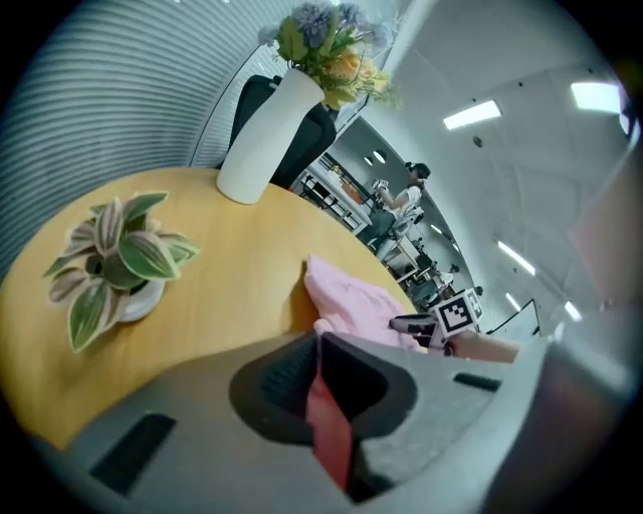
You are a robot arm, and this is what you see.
(1) Which is the more distant of the spot at pixel 364,220 and the spot at pixel 411,149?
Solution: the spot at pixel 411,149
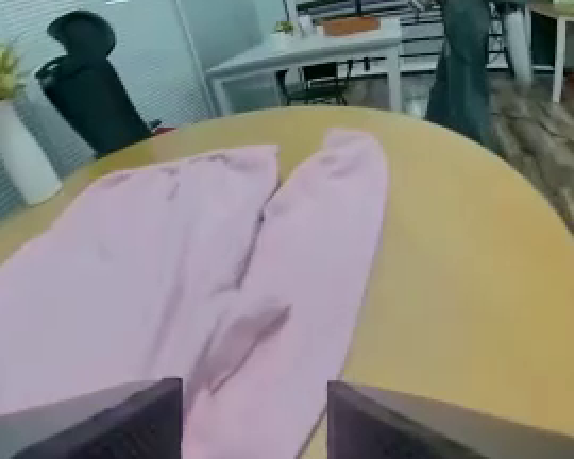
(2) Which is the more distant of the spot at pixel 328,7 and the spot at pixel 392,205?
Solution: the spot at pixel 328,7
